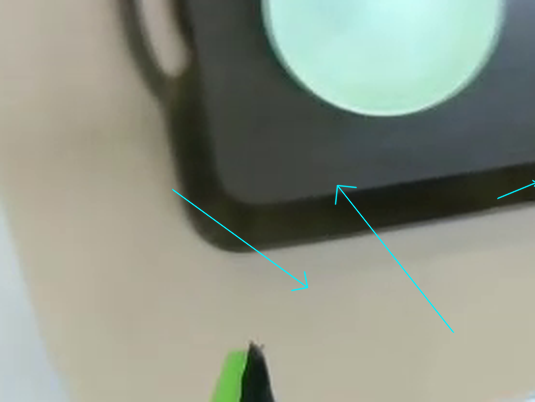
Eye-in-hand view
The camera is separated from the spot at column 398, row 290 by 453 millimetres.
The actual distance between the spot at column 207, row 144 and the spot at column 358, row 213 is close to 101 millimetres.
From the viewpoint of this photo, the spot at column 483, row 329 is 478 millimetres away.
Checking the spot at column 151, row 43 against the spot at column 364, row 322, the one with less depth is the spot at column 151, row 43.
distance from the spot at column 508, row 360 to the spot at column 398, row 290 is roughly 116 millimetres
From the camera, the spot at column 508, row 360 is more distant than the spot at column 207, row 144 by 97 millimetres.
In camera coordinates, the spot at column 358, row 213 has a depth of 422 millimetres.
